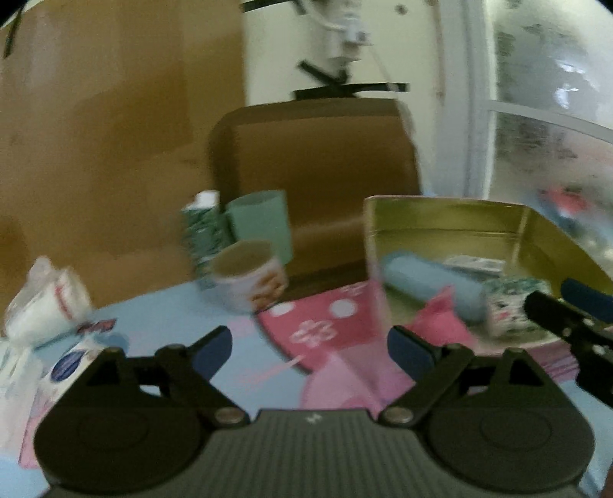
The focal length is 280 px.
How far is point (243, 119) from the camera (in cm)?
36.2
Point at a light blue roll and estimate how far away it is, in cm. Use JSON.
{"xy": [433, 284], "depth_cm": 28.2}
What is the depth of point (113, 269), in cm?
37.6
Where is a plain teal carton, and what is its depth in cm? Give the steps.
Position in the image: (261, 222)
Opposite edges: (234, 233), (289, 225)
Span in the image = √((289 − 234)² + (233 − 225)²) = 56 px
True span ≈ 7.8 cm
Distance = focal length × true span ÷ span in the image = 280 × 7.8 ÷ 56 = 39.0 cm
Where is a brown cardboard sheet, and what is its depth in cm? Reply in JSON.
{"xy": [96, 134], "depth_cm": 28.3}
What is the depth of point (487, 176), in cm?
50.7
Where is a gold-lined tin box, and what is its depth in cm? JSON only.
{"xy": [441, 215], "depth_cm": 41.5}
